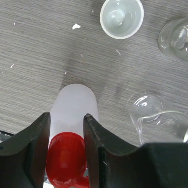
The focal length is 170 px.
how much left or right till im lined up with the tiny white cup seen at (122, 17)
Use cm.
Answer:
Right 6.8 centimeters.
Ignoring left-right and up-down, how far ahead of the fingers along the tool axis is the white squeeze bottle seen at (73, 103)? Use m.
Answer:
About 0.030 meters.
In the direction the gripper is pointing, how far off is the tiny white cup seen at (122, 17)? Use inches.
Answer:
About 4.8 inches.
